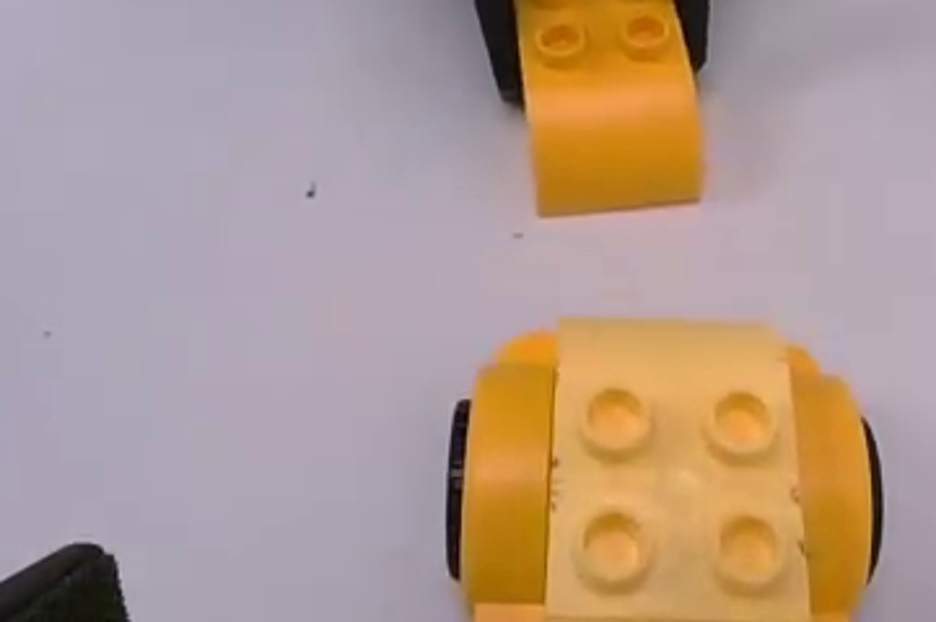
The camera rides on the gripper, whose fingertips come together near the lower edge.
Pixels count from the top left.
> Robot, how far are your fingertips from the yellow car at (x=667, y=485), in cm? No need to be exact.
3 centimeters
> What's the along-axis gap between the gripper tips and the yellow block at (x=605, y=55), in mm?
117 millimeters
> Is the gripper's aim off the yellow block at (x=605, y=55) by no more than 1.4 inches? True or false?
true
